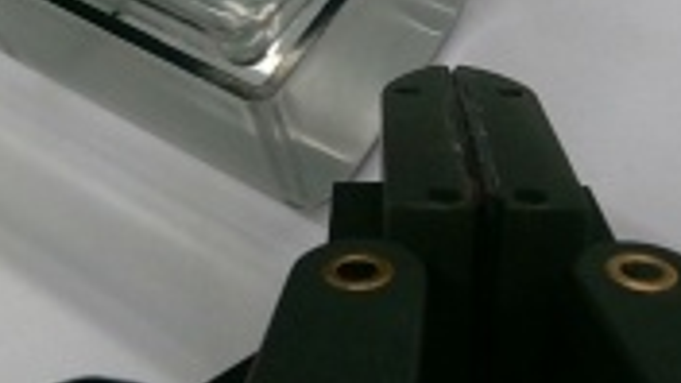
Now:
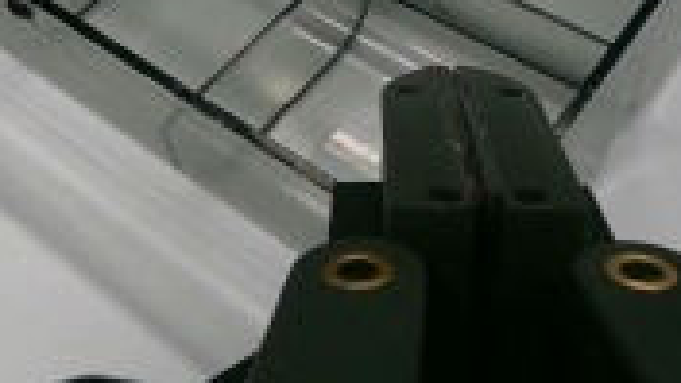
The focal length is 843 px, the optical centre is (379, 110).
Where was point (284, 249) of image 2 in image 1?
[140, 134]
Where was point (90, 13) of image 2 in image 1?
out of view
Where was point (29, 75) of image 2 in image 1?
out of view
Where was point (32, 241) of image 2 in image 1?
out of view
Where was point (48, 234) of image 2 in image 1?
out of view
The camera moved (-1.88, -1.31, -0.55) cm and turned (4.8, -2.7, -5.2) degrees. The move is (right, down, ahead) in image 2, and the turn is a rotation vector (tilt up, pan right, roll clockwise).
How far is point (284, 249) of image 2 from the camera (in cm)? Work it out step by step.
Same point in image 1: (140, 134)
Lens distortion: small
With the camera's turn undone = (140, 134) rotated by (-4.8, 2.7, 5.2) degrees = (177, 184)
Shift in x = 177 − 284 = -107 px
Pixels from centre = 177 − 379 = -202 px
Depth = (focal length × move right − pixels from centre × move ahead) ÷ shift = (843 × (-1.88) − (-202) × (-0.55)) ÷ (-107) = (-1584.84 − 111.1) ÷ (-107) = -1695.94 ÷ (-107) = 15.8 cm
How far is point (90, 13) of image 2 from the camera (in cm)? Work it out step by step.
Same point in image 1: out of view, so can't triangulate
Estimated depth ≈ 19.7 cm
